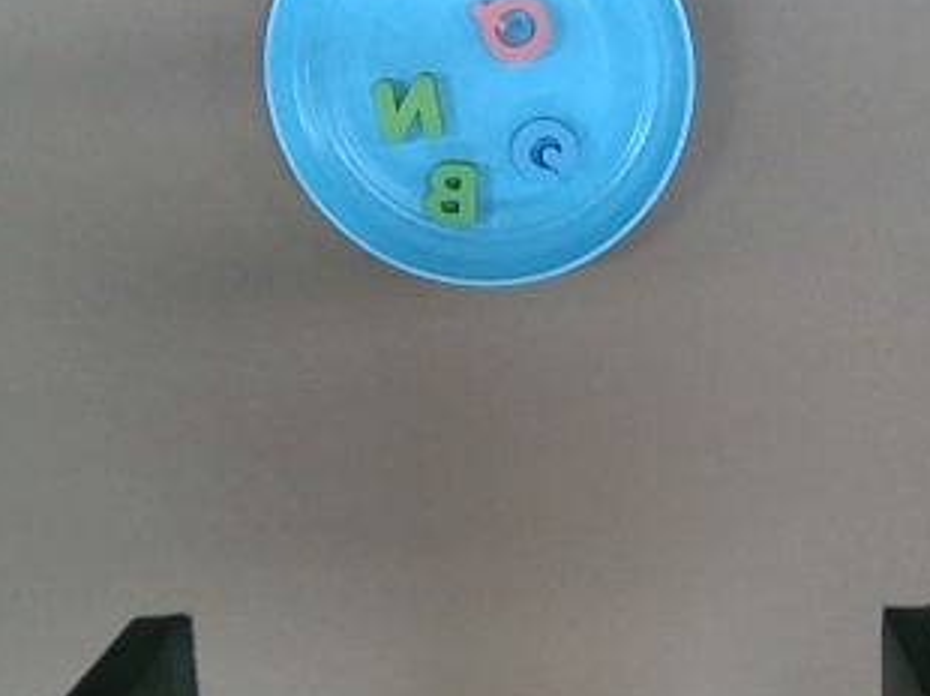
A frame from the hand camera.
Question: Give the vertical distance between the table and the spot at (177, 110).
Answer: 0.000 m

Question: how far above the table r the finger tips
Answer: 0.408 m

